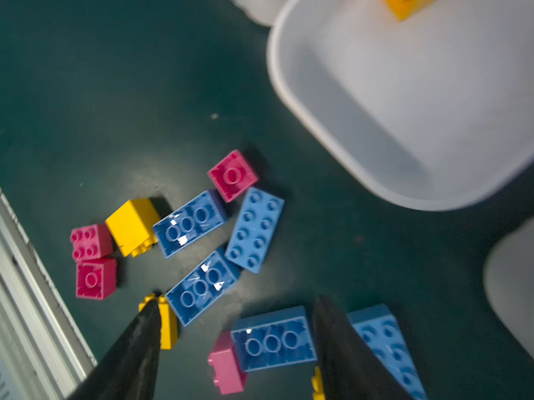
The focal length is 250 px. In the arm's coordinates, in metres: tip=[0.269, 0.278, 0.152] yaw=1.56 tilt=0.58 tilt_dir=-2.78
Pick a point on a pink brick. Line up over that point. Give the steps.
Pink brick: at (226, 364)
Spot straight below the gripper: (262, 241)
Error right in the picture ≈ -0.030 m
Error up in the picture ≈ -0.092 m
Picture right, in the arm's axes = (cos(yaw), sin(yaw)) = (cos(1.56), sin(1.56)) = (0.011, 1.000)
Picture up, in the arm's axes = (-sin(yaw), cos(yaw)) = (-1.000, 0.011)
Move = error right * picture right + error up * picture up = -0.030 * (0.011, 1.000) + (-0.092) * (-1.000, 0.011) = (0.092, -0.031) m
Goal = tip + move = (0.269, 0.278) + (0.092, -0.031) = (0.361, 0.247) m
Length of the move = sqrt(0.092^2 + (-0.031)^2) = 0.097 m
Lined up to begin with (within 0.02 m)? 0.097 >= 0.02, so no
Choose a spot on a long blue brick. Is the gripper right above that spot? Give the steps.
Long blue brick: at (273, 344)
Spot straight below the gripper: (262, 241)
Error right in the picture ≈ 0.008 m
Error up in the picture ≈ -0.080 m
Picture right, in the arm's axes = (cos(yaw), sin(yaw)) = (cos(1.56), sin(1.56)) = (0.011, 1.000)
Picture up, in the arm's axes = (-sin(yaw), cos(yaw)) = (-1.000, 0.011)
Move = error right * picture right + error up * picture up = 0.008 * (0.011, 1.000) + (-0.080) * (-1.000, 0.011) = (0.080, 0.007) m
Goal = tip + move = (0.269, 0.278) + (0.080, 0.007) = (0.349, 0.285) m
Length of the move = sqrt(0.080^2 + 0.007^2) = 0.080 m
Lined up (within 0.02 m)? 0.080 >= 0.02, so no
